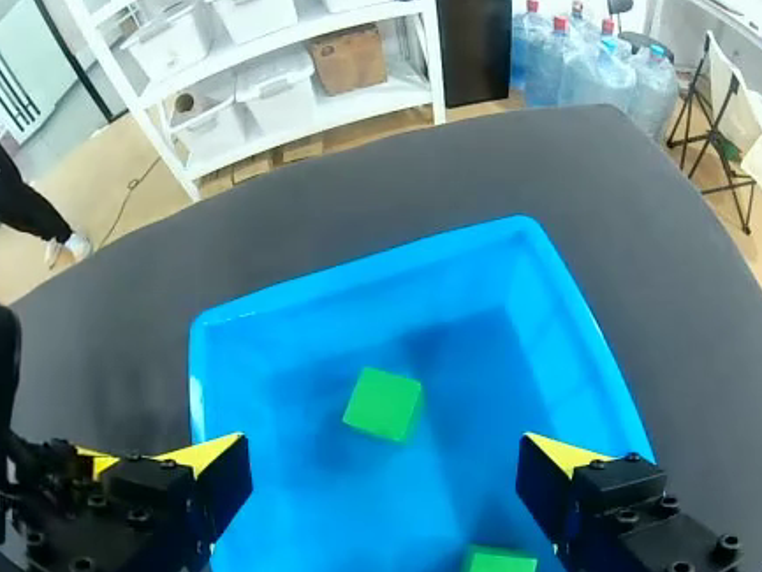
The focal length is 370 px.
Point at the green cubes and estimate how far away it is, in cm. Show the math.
Location: (382, 403)
Edge pixels: (374, 435), (395, 374)
Span in the image = √((395 − 374)² + (435 − 374)²) = 65 px
Actual span ≈ 3.0 cm
Depth = focal length × actual span / span in the image = 370 × 3.0 / 65 = 17.1 cm
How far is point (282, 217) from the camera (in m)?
0.281
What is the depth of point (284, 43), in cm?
94.6
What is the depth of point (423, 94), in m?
1.299
